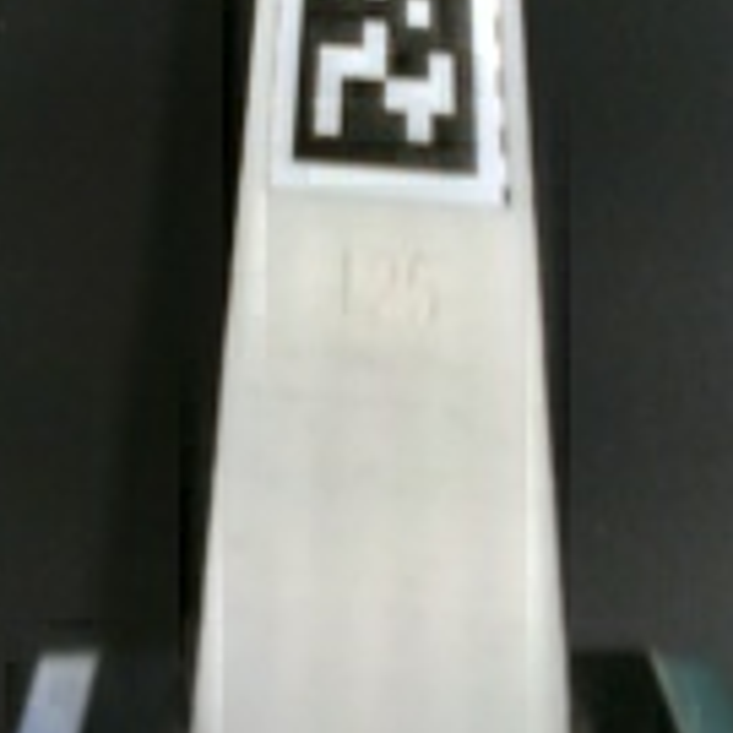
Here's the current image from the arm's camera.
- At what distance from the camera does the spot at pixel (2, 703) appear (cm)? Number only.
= 10.3
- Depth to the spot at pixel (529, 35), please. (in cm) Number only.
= 14.2
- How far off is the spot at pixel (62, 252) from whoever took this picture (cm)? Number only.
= 12.4
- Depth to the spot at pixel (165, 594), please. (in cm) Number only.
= 10.9
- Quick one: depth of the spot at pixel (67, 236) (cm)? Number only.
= 12.5
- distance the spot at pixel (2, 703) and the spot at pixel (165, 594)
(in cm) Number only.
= 2.0
